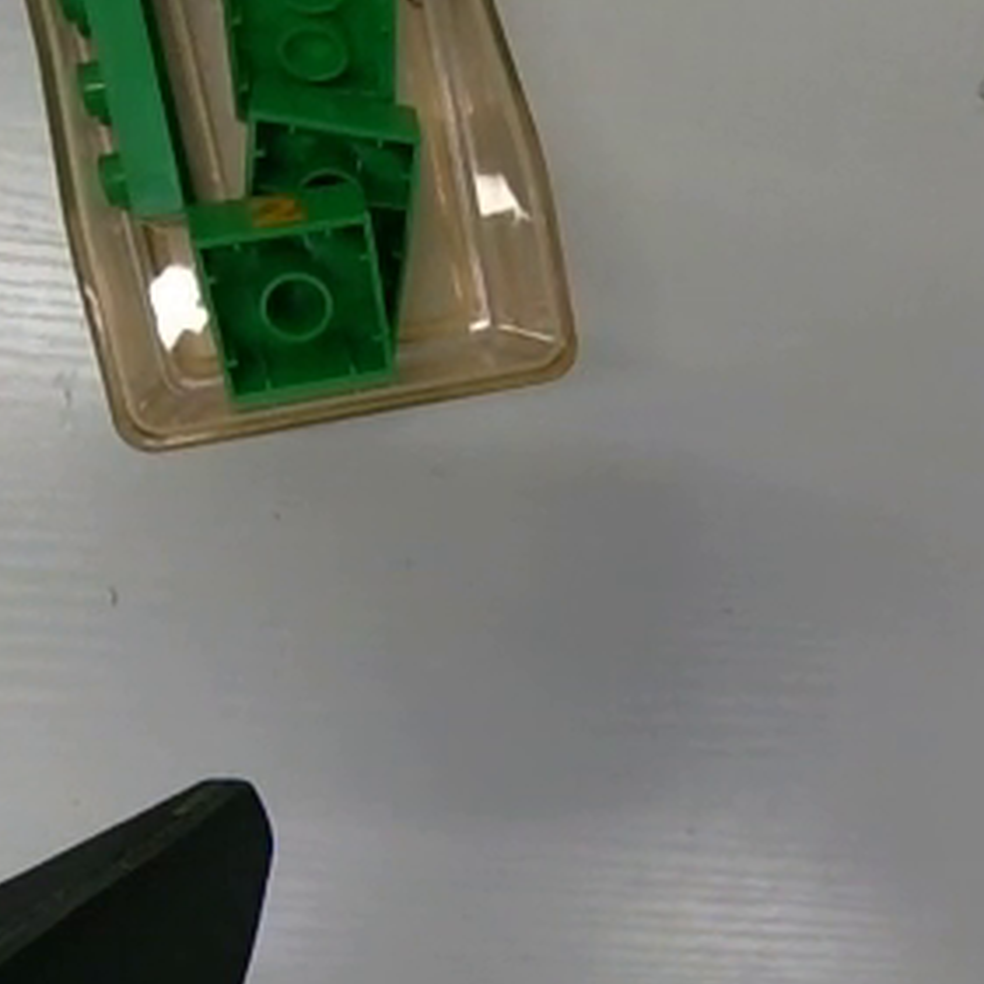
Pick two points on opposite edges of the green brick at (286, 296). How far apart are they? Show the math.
Actual size ≈ 3.1 cm
Edges: (212, 311), (380, 279)
Apparent size = sqrt((380 - 212)^2 + (311 - 279)^2) = 171 px
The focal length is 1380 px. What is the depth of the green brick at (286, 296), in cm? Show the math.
Depth = focal length * actual size / apparent size = 1380 * 3.1 / 171 = 25.0 cm
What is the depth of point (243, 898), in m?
0.14
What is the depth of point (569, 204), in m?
0.30
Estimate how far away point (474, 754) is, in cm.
32.8
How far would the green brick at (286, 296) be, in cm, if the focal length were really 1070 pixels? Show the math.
Depth = focal length * actual size / apparent size = 1070 * 3.1 / 171 = 19.4 cm
